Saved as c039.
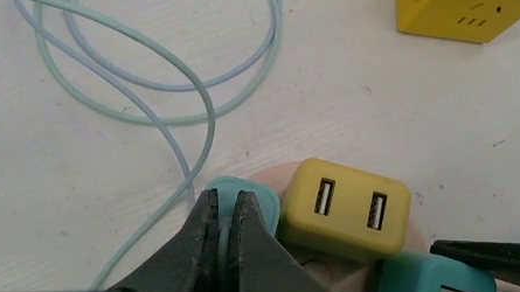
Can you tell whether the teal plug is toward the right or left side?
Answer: right
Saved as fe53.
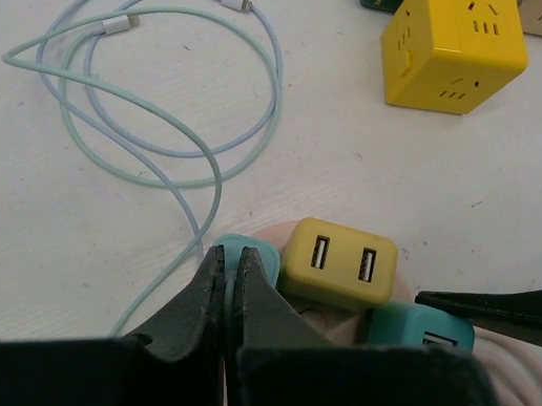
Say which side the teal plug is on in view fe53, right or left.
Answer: right
